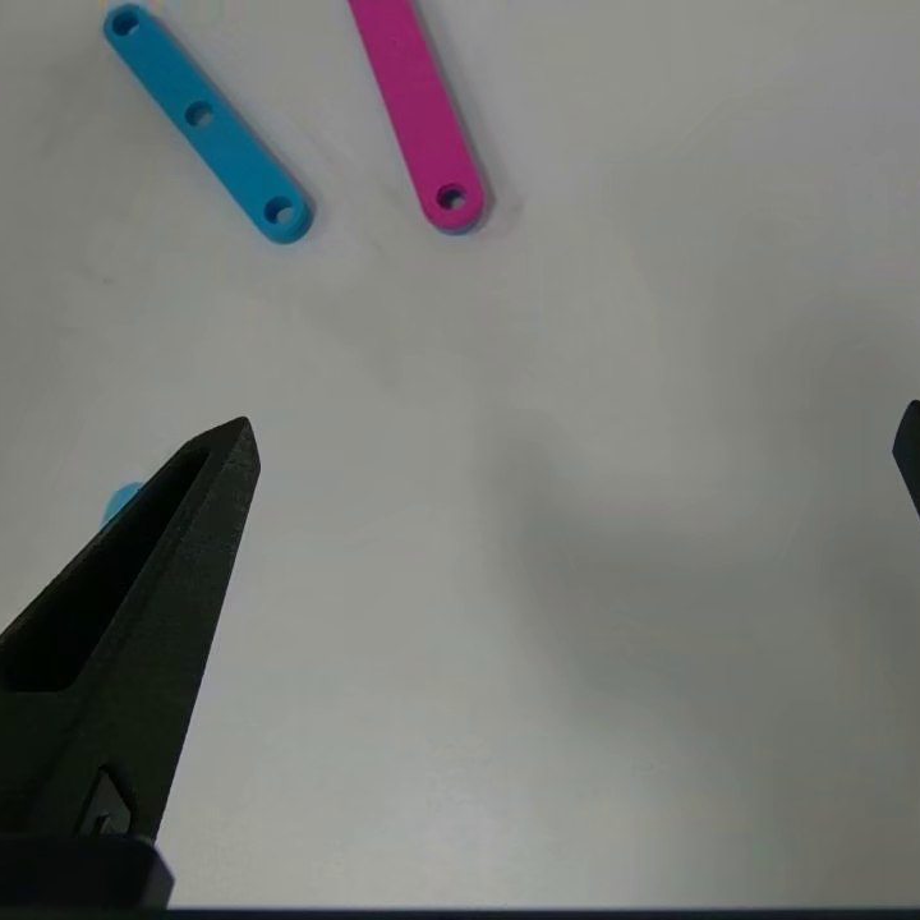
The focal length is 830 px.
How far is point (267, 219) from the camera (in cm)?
27.0
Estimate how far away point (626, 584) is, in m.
0.236
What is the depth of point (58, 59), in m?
0.305
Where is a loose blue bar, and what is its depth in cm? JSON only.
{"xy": [208, 120], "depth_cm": 28.3}
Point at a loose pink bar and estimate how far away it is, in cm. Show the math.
Position in the image: (421, 116)
Endpoints: (391, 122), (453, 99)
Size in the image = √((453 - 391)² + (122 - 99)²) = 66 px
Physical size ≈ 2.1 cm
Depth = focal length · physical size / size in the image = 830 · 2.1 / 66 = 26.4 cm
